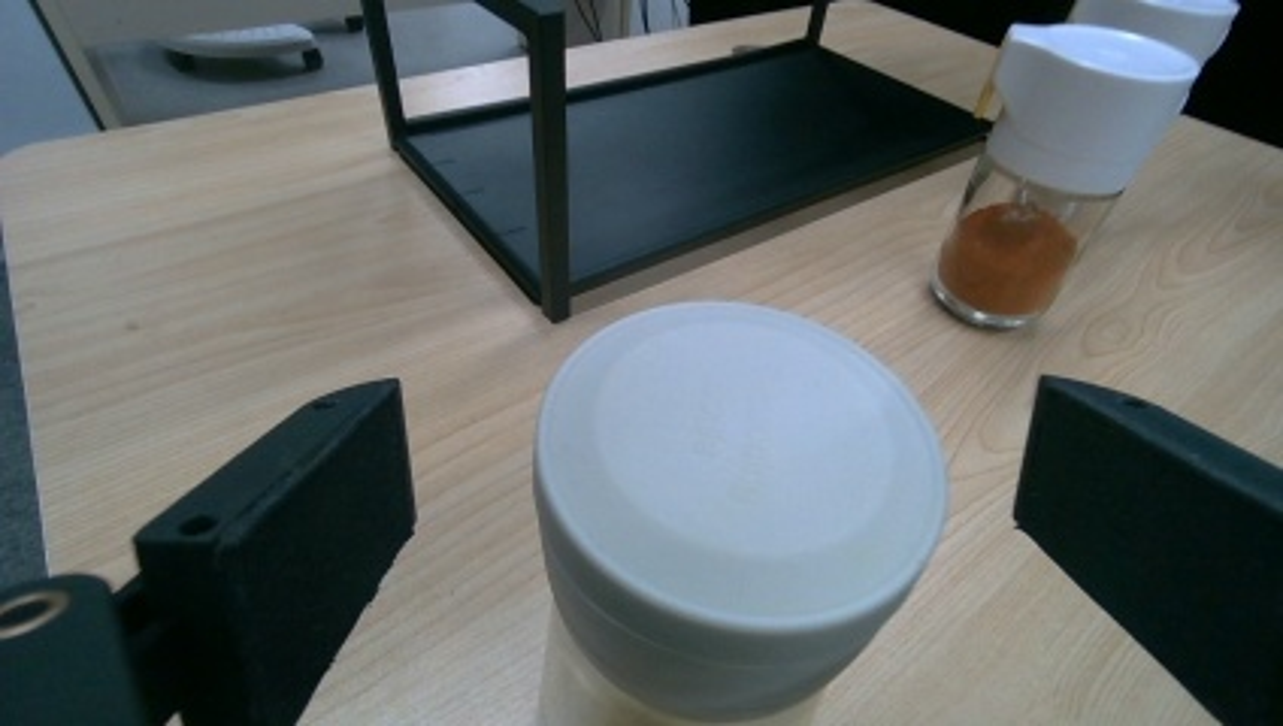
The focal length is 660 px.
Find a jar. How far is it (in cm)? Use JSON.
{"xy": [739, 500], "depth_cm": 10.6}
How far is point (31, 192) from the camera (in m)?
0.41
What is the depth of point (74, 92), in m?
1.27
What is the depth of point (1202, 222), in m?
0.46
